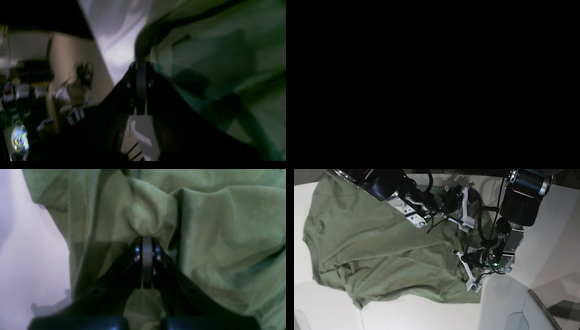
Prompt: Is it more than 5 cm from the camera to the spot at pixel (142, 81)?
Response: Yes.

